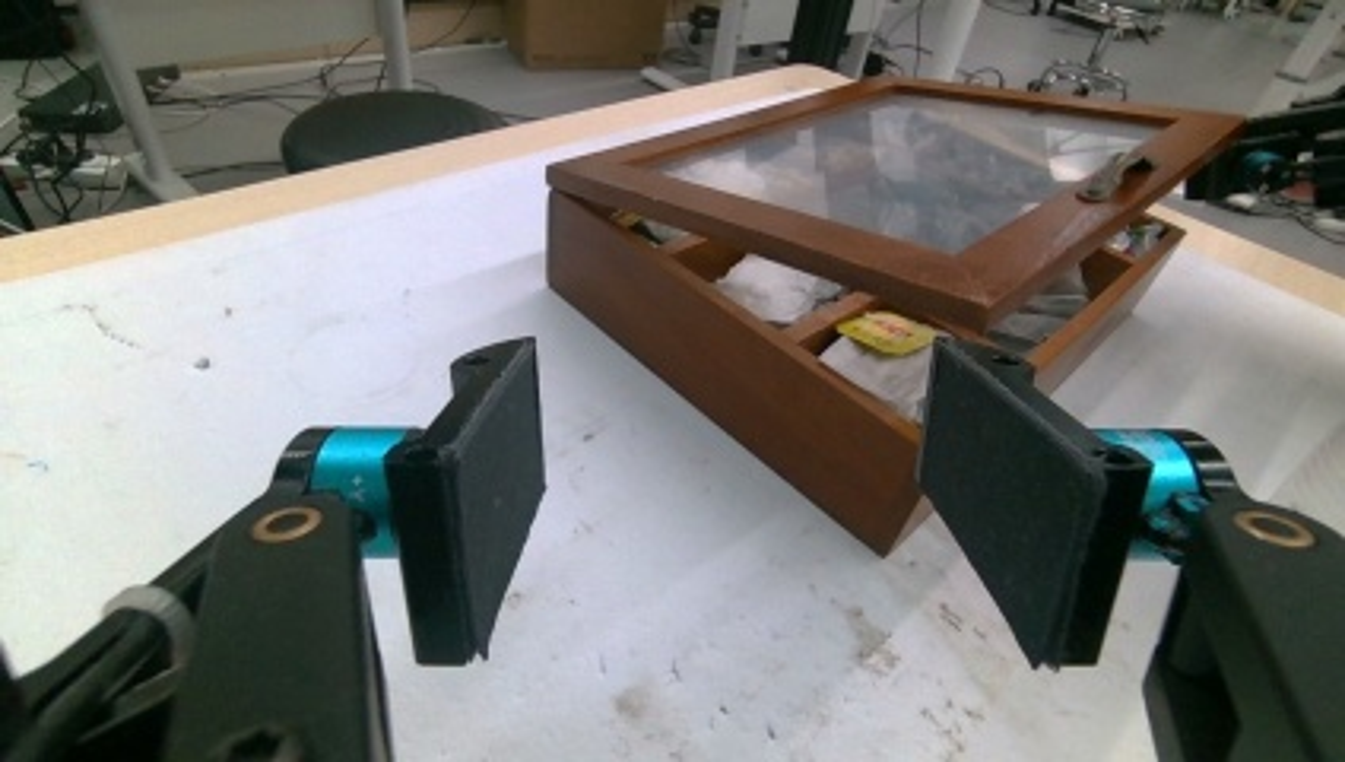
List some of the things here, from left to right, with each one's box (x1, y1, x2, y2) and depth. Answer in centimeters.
1. black round stool: [282, 92, 508, 175], 93.9 cm
2. brown wooden box: [549, 79, 1240, 552], 26.7 cm
3. yellow tea bag packet: [837, 311, 936, 356], 24.3 cm

